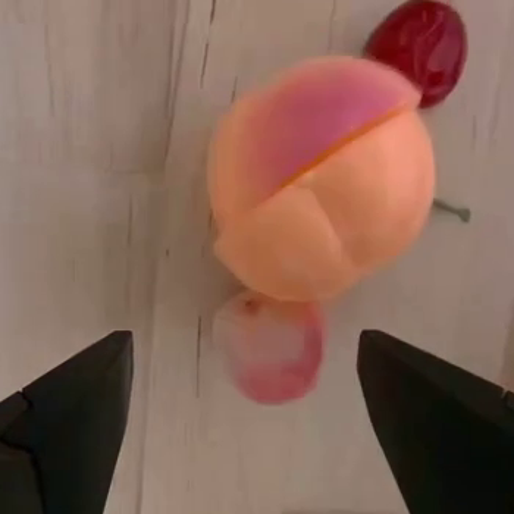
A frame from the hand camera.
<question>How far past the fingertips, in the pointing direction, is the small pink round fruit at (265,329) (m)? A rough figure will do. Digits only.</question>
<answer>0.02</answer>
